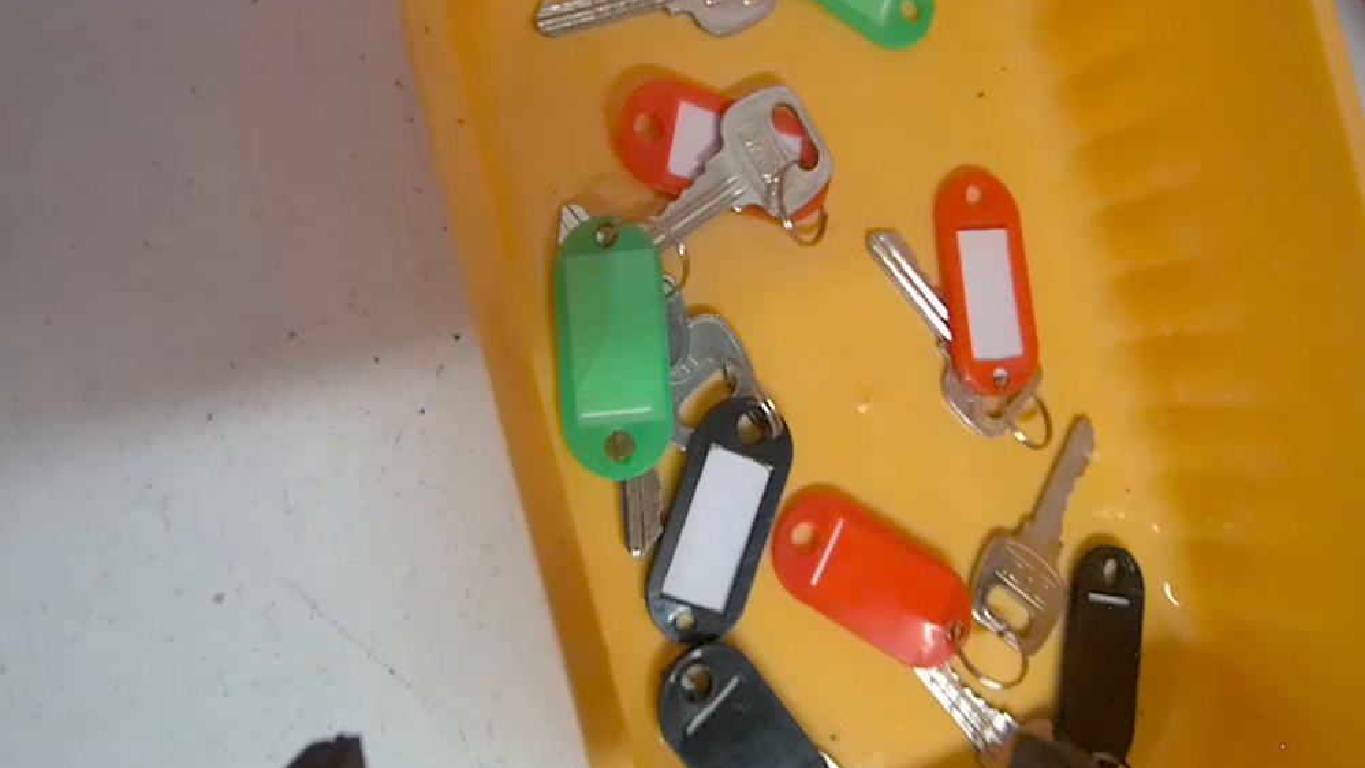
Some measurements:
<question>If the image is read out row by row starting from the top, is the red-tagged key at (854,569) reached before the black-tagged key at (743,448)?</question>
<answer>no</answer>
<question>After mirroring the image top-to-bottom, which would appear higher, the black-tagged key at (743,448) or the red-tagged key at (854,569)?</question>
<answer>the red-tagged key</answer>
